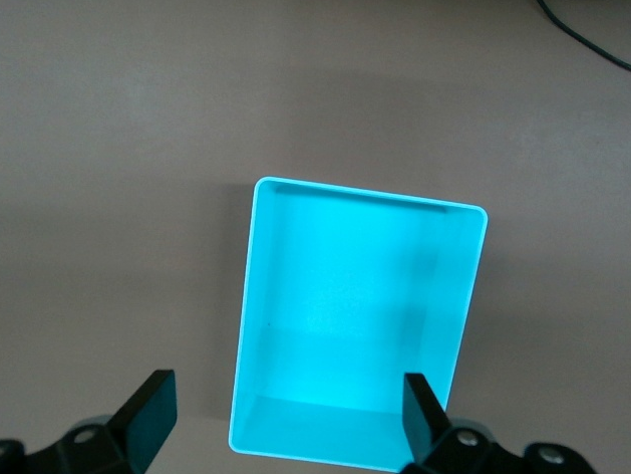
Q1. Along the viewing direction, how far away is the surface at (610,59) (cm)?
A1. That's 45.2 cm.

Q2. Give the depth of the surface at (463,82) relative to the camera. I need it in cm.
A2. Somewhere near 46.1 cm.

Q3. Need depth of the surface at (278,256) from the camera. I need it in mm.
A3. Roughly 494 mm from the viewpoint.

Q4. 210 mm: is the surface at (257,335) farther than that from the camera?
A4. yep

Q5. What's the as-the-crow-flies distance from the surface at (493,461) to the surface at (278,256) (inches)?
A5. Around 16.1 in.

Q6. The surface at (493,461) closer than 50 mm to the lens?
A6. nope

